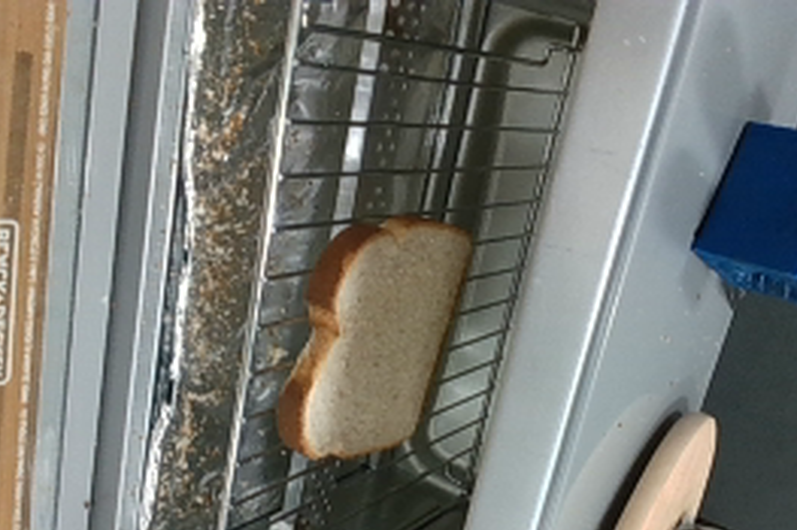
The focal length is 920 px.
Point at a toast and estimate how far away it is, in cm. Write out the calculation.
Location: (365, 334)
Edge pixels: (342, 454), (403, 216)
Size in the image = √((403 - 342)² + (454 - 216)²) = 246 px
Actual size ≈ 9.9 cm
Distance = focal length × actual size / size in the image = 920 × 9.9 / 246 = 37.0 cm
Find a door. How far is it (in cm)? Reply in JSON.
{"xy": [50, 334], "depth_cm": 33.4}
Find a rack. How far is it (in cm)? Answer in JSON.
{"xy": [456, 183], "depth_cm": 48.6}
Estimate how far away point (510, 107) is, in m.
0.492
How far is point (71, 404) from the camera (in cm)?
34.9
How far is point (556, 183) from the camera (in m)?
0.270
